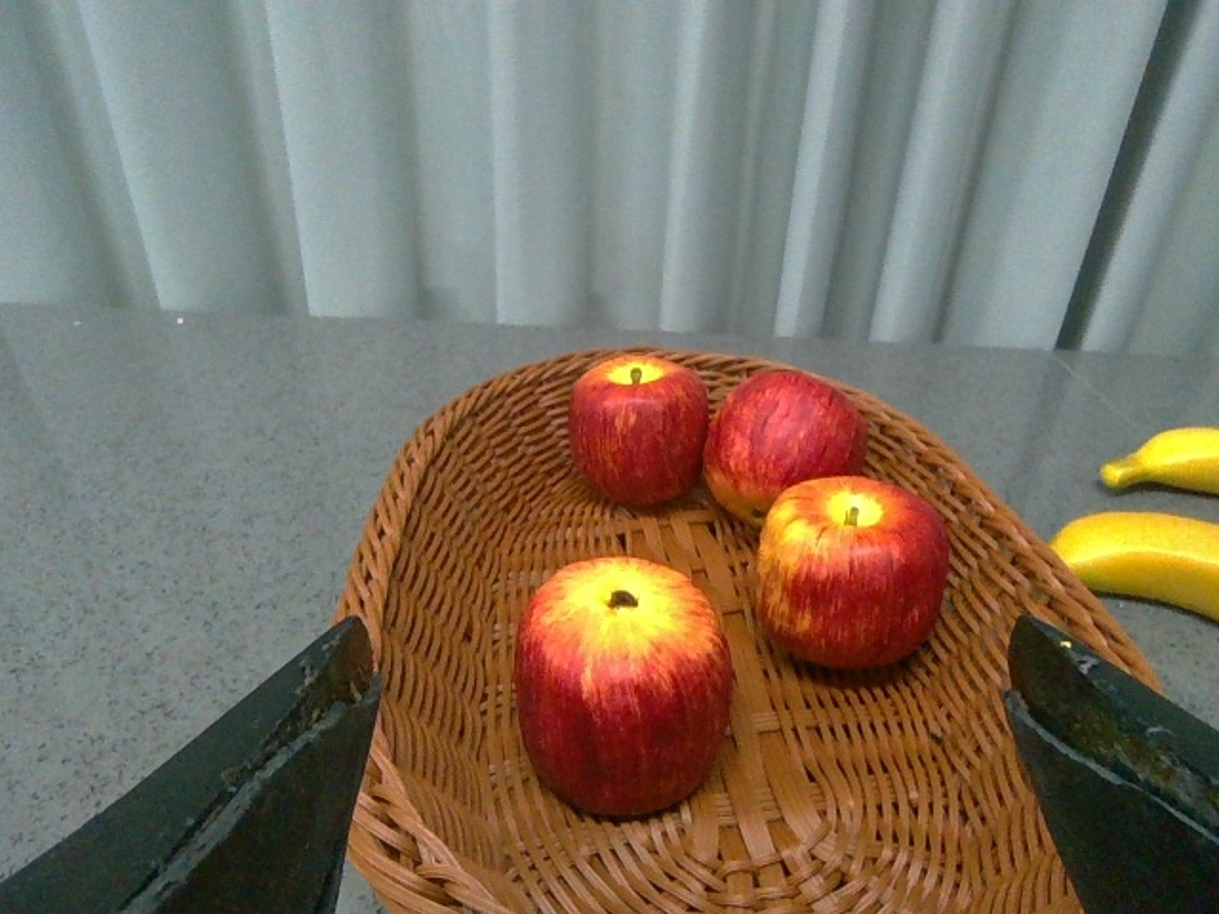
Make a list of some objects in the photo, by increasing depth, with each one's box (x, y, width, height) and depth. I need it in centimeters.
red apple: [514, 558, 219, 259], 20.8 cm
brown wicker basket: [337, 350, 817, 562], 24.3 cm
red apple: [756, 476, 194, 192], 25.4 cm
red apple: [703, 369, 166, 157], 32.1 cm
yellow banana: [1049, 512, 170, 109], 33.9 cm
red apple: [568, 354, 141, 153], 34.0 cm
yellow banana: [1101, 427, 118, 66], 43.0 cm

